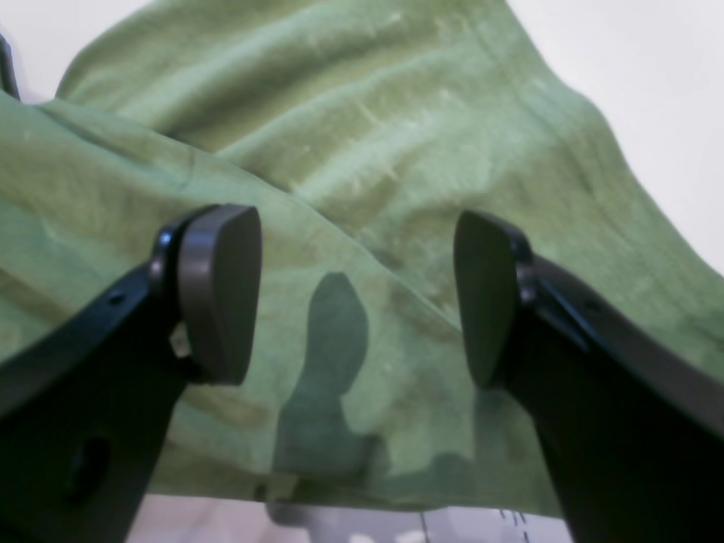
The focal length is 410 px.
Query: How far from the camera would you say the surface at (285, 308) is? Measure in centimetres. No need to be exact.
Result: about 17 cm
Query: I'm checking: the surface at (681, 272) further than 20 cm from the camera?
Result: no
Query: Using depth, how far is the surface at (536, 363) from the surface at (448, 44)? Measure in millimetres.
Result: about 150 mm
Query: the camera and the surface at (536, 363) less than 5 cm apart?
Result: no
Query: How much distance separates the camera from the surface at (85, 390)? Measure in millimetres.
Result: about 60 mm
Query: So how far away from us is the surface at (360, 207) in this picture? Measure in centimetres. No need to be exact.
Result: about 17 cm
